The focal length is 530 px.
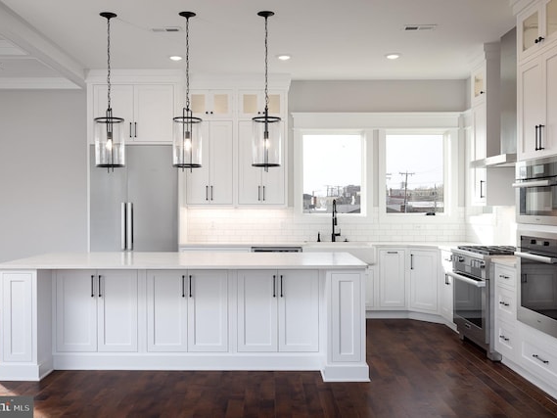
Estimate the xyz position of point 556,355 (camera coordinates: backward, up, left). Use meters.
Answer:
(-3.68, -1.02, -1.92)

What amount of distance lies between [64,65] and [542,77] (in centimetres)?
473

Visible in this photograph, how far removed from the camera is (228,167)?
6708 mm

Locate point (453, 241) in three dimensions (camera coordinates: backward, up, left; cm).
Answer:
(-695, -42, -229)

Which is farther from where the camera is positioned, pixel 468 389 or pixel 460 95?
pixel 460 95

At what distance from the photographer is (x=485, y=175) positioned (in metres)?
5.76

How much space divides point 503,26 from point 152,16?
323 cm

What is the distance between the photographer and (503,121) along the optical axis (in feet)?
16.7

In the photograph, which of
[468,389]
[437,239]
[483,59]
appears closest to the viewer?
[468,389]

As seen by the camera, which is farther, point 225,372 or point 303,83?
point 303,83

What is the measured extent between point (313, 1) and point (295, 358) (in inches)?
115

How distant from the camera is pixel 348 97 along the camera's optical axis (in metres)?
7.03

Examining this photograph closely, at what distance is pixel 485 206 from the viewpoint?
232 inches

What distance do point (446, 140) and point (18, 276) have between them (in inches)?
211

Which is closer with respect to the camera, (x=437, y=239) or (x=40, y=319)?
(x=40, y=319)

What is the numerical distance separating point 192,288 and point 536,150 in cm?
289

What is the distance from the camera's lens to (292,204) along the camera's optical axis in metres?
7.08

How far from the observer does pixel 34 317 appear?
13.7 ft

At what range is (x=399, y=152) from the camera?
712 cm

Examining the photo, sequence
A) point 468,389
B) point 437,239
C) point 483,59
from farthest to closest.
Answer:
point 437,239 > point 483,59 > point 468,389

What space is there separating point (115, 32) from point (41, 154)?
274 centimetres

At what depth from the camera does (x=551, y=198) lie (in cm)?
373

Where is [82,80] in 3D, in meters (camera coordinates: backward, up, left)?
(-6.46, 1.55, 2.37)
